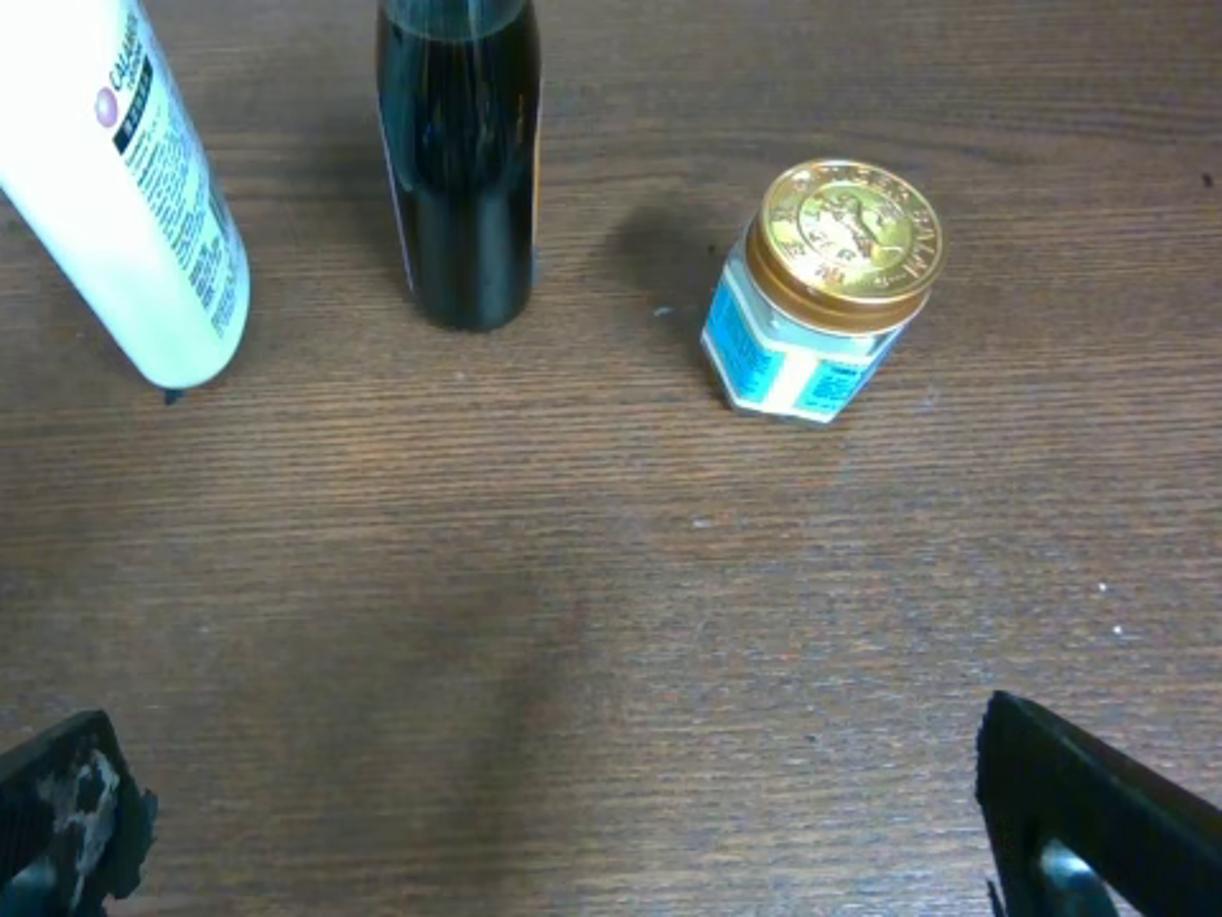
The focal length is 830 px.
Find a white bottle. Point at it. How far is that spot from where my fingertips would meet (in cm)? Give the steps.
Where the fingertips would meet: pixel (515, 759), depth: about 9.5 cm
White bottle: pixel (47, 75), depth: about 12.9 cm
Ahead = object depth - fingertip depth = 12.9 - 9.5 = 3.4 cm
Right of the fingertips: about -7.4 cm
Down from the fingertips: about -9.5 cm
Distance = sqrt(ahead^2 + right^2 + down^2) = sqrt(3.4^2 + (-7.4)^2 + (-9.5)^2) = 12.5 cm
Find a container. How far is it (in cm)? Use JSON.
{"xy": [833, 268], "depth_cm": 16.2}
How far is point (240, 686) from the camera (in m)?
0.177
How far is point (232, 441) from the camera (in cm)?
20.3
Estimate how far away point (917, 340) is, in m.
0.217
